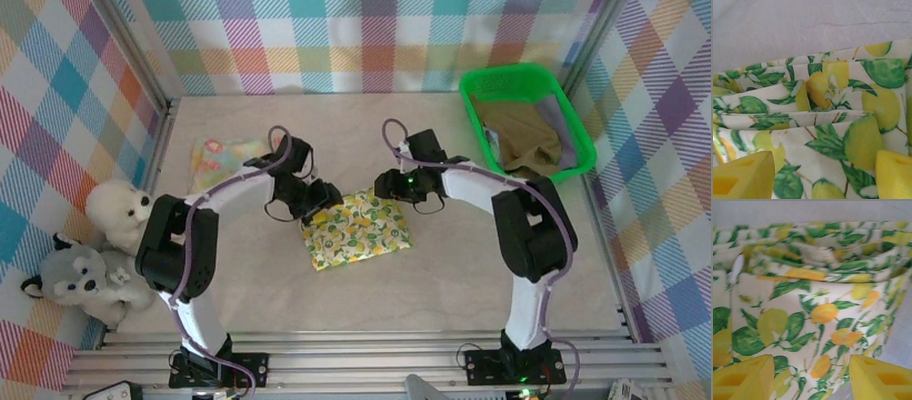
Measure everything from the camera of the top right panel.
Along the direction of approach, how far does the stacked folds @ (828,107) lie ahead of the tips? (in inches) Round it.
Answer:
About 1 in.
